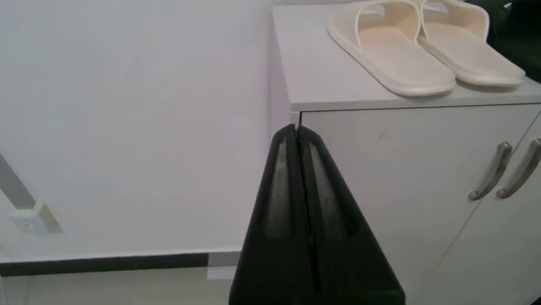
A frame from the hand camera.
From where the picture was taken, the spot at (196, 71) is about 530 millimeters away.
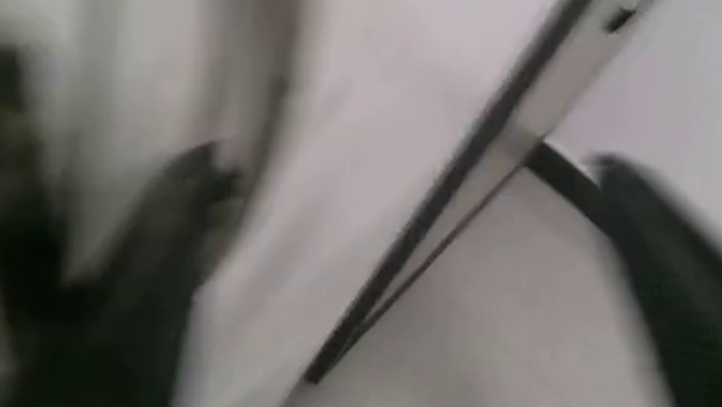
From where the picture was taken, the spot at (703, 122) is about 1103 millimeters away.
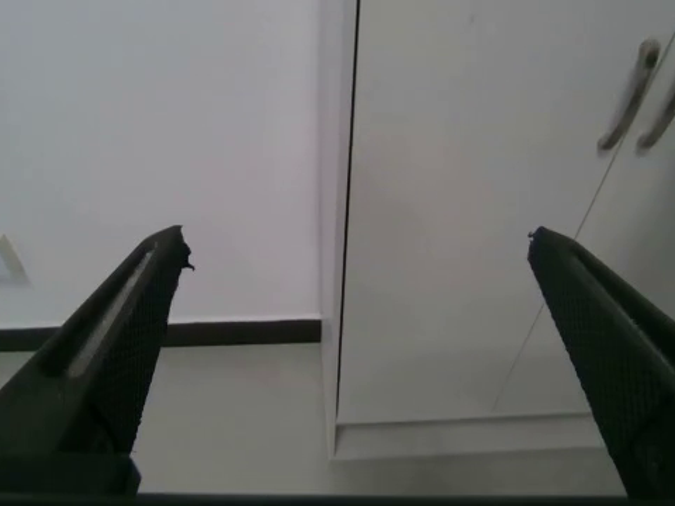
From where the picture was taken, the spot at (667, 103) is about 366 millimeters away.
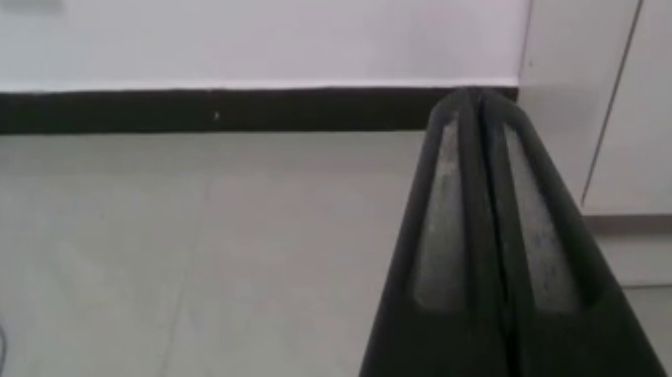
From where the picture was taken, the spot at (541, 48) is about 615 millimeters away.
